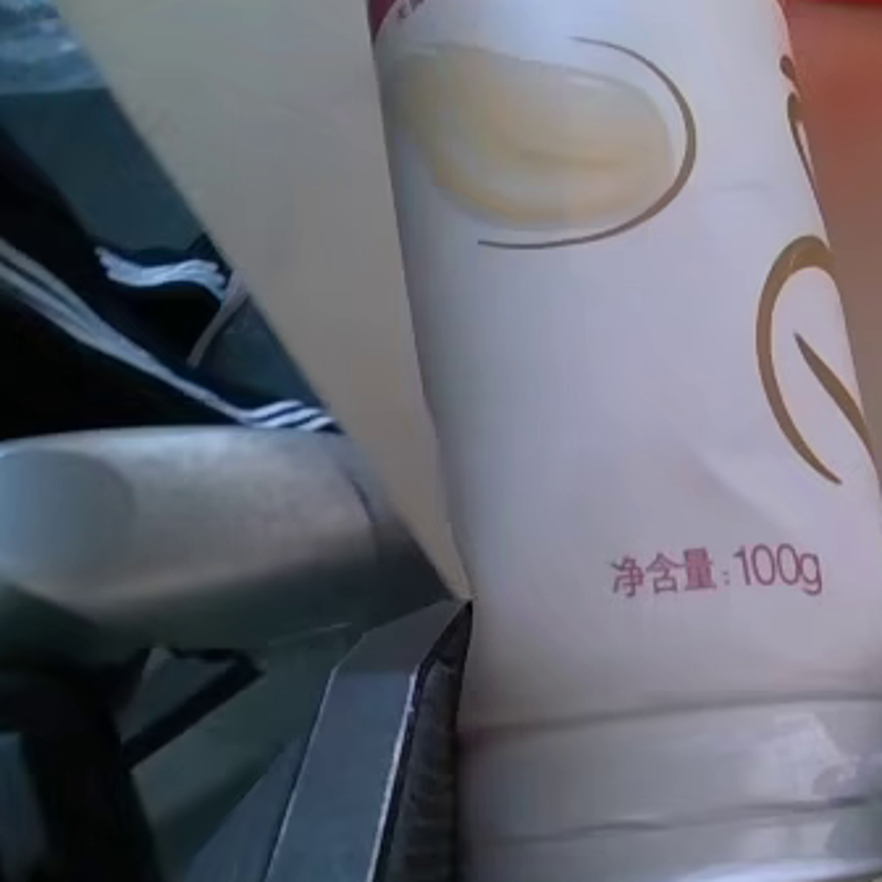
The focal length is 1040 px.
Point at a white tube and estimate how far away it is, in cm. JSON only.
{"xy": [694, 733], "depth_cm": 7.5}
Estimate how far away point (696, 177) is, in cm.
9.0
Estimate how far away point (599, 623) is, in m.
0.079
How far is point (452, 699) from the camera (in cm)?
8.4
